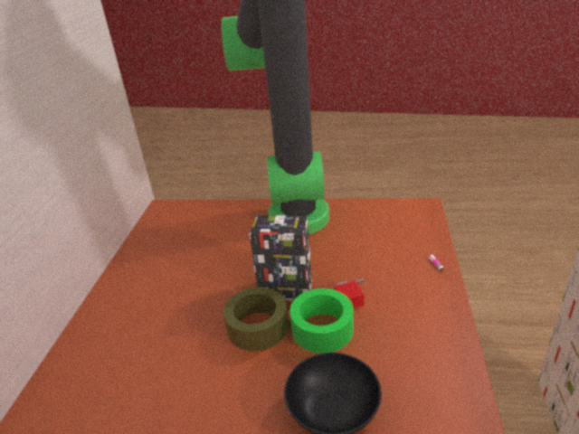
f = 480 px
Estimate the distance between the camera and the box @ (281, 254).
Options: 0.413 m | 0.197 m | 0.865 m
0.865 m
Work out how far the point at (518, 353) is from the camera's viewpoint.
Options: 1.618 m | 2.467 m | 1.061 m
1.618 m
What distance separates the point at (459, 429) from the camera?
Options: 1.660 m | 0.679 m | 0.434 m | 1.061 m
0.679 m
